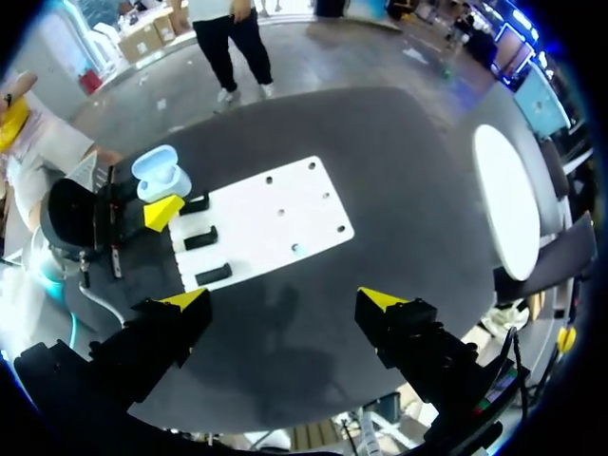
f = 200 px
How far is the case at (159, 175) from me, looking through this camera?
A: 15.1 centimetres
B: 4.2 centimetres
C: 8.0 centimetres
Answer: A
Please estimate how far the surface at (426, 291) lies from the board at (270, 211).
A: 70.5 centimetres
B: 32.3 centimetres
Answer: B
I'd like the distance from the camera to the surface at (322, 256).
A: 31.4 centimetres
B: 64.8 centimetres
Answer: A
